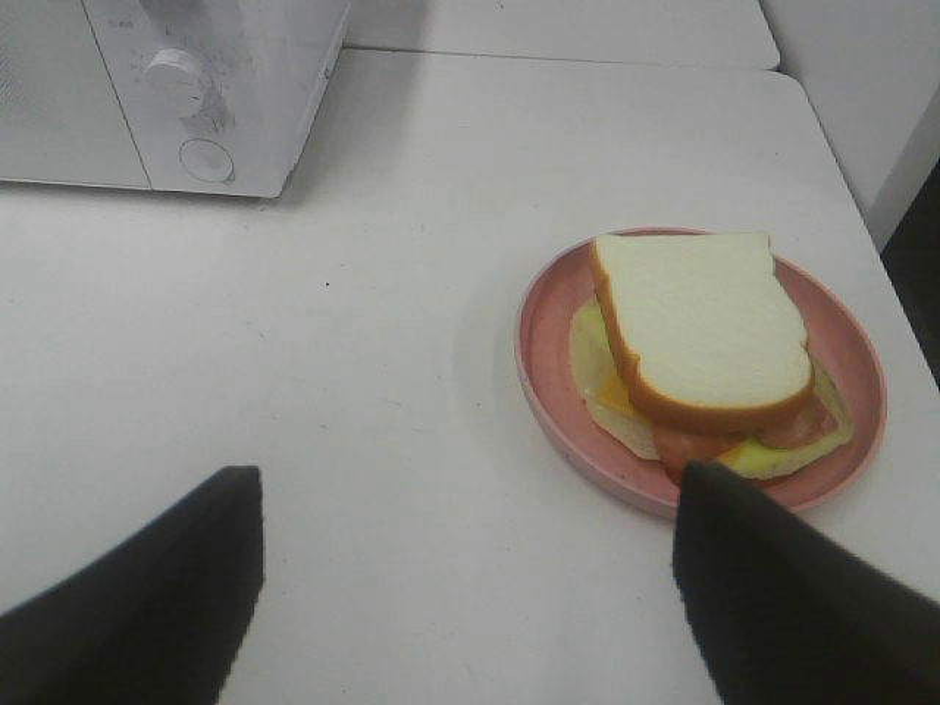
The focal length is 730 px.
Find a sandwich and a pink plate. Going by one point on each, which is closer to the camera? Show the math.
Sandwich: at (693, 366), depth ≈ 38.1 cm
Pink plate: at (563, 287), depth ≈ 47.1 cm
Compare the depths: 38.1 < 47.1
Closer to the camera: sandwich
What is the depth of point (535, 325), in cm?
45.3
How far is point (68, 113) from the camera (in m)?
0.481
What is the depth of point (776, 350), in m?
0.389
